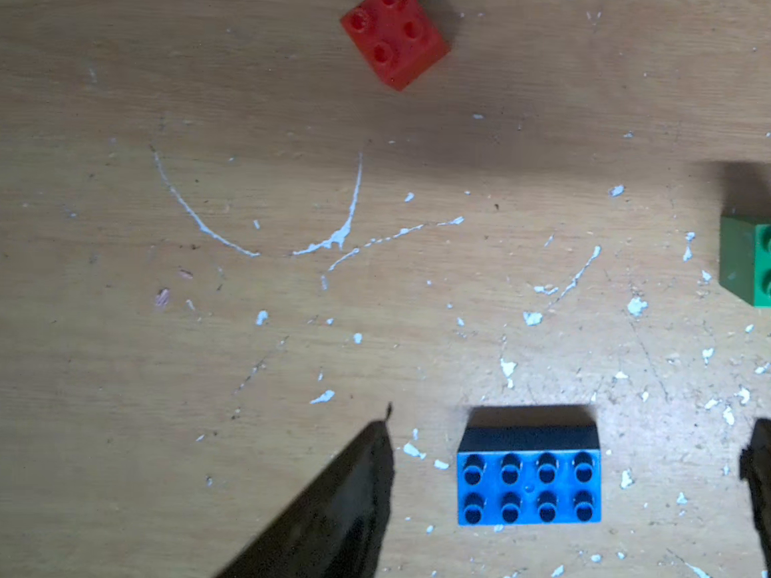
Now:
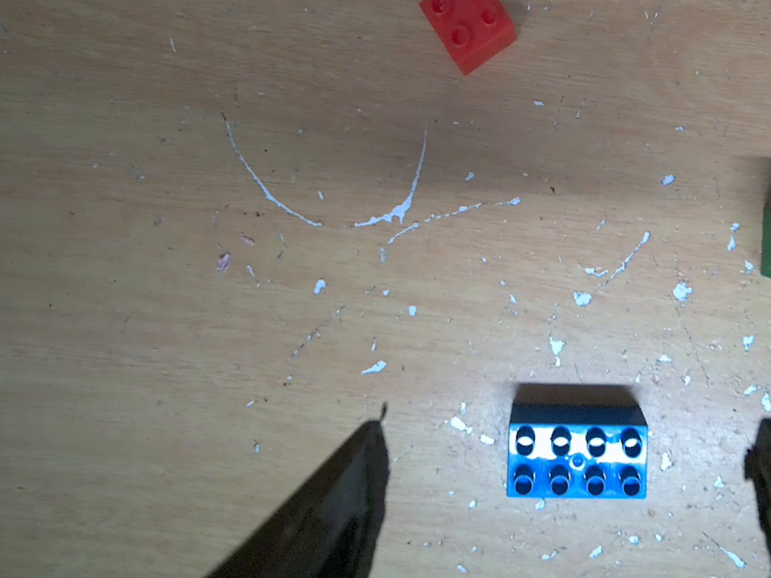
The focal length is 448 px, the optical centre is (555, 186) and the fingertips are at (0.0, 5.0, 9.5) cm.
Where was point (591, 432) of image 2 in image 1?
[542, 458]
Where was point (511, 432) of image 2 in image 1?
[460, 459]
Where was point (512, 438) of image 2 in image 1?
[461, 467]
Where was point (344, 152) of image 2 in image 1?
[277, 179]
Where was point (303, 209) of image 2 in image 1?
[239, 240]
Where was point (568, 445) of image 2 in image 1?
[517, 472]
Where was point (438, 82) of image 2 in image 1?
[370, 100]
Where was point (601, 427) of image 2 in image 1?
[552, 452]
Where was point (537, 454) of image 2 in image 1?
[486, 482]
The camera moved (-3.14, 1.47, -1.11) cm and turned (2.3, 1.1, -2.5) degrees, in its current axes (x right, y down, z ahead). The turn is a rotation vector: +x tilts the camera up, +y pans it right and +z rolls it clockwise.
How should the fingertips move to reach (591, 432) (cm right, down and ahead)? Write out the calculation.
Match in image 1: (542, 458)
Lens distortion: small
Corrected for the turn = (542, 458) rotated by (-2.3, -1.1, 2.5) degrees = (520, 482)
Shift in x = 520 - 591 = -71 px
Pixels from centre = 520 - 555 = -35 px
Depth = (focal length * move right - pixels from centre * move ahead) / shift = (448 * (-3.14) - (-35) * (-1.11)) / (-71) = (-1406.72 - 38.85) / (-71) = -1445.57 / (-71) = 20.4 cm
Right of the camera: about 1.6 cm
Down from the camera: about 10.5 cm
Offset = (right, down, depth) - fingertips = (1.6, 10.5, 20.4) - (0.0, 5.0, 9.5) = (1.6, 5.5, 10.9) cm
Between the fingers? no
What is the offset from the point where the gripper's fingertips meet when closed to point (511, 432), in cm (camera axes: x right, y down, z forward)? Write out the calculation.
Match in image 1: (460, 459)
Lens distortion: small
Corrected for the turn = (460, 459) rotated by (-2.3, -1.1, 2.5) degrees = (436, 481)
Shift in x = 436 - 511 = -75 px
Pixels from centre = 436 - 555 = -119 px
Depth = (focal length * move right - pixels from centre * move ahead) / shift = (448 * (-3.14) - (-119) * (-1.11)) / (-75) = (-1406.72 - 132.09) / (-75) = -1538.81 / (-75) = 20.5 cm
Right of the camera: about -2.0 cm
Down from the camera: about 10.5 cm
Offset = (right, down, depth) - fingertips = (-2.0, 10.5, 20.5) - (0.0, 5.0, 9.5) = (-2.0, 5.5, 11.0) cm
Between the fingers? no
